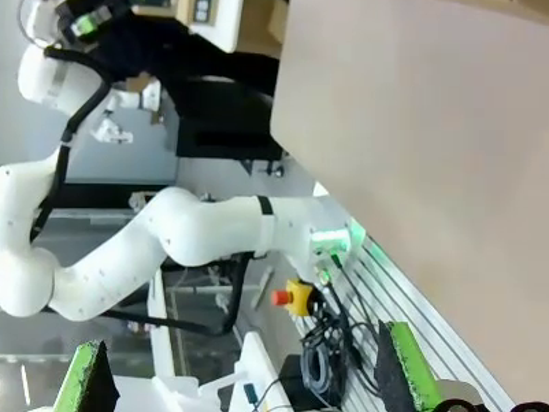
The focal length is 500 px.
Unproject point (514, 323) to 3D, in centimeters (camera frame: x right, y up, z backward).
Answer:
(24.3, -11.4, -45.4)

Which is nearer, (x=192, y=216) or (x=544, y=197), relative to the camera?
(x=544, y=197)

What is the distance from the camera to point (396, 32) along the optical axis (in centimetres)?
64.5

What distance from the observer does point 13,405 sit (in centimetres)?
292.3

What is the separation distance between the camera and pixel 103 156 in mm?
5668

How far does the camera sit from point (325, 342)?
3.440ft

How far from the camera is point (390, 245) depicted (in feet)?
2.180

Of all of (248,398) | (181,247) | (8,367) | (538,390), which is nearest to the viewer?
(538,390)

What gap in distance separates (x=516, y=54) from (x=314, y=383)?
0.827m

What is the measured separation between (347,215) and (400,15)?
462 millimetres

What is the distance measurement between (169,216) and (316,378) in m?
0.497

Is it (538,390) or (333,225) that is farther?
(333,225)

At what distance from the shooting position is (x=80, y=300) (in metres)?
0.841

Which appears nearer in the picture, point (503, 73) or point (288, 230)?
point (503, 73)

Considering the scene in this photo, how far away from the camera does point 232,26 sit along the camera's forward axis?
1577 mm

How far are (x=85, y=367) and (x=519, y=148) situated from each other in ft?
1.496

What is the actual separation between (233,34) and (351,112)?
92.9 cm

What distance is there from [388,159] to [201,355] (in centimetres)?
321.4

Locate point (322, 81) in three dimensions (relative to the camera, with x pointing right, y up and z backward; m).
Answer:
(0.086, 0.217, -0.854)

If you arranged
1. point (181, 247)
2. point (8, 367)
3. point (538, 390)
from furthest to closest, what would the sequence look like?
point (8, 367) → point (181, 247) → point (538, 390)

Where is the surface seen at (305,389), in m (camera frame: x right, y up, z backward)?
(0.084, -0.449, -1.175)

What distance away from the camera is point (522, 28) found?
442 mm

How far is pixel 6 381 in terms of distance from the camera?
10.137ft
